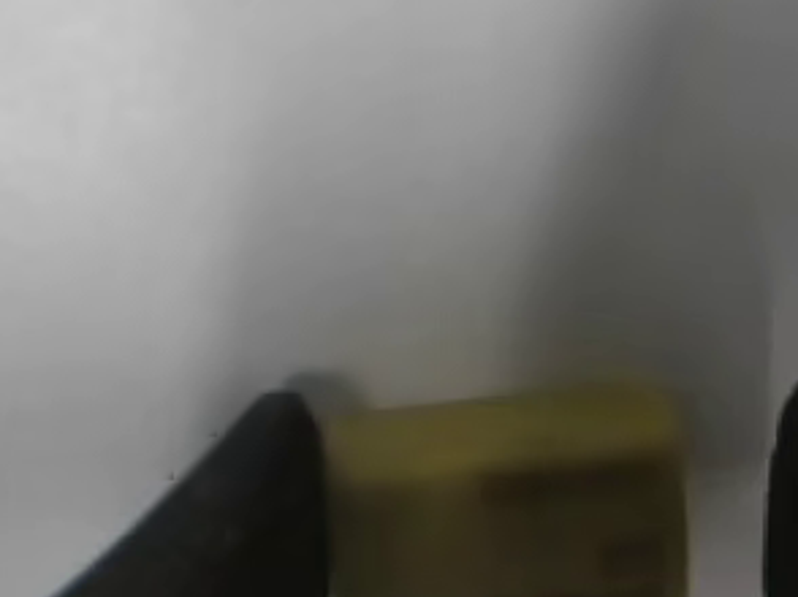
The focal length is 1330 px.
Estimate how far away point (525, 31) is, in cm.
11.2
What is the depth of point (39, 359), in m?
0.117
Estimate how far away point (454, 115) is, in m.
0.114
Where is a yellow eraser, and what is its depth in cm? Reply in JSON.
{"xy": [500, 527], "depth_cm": 11.2}
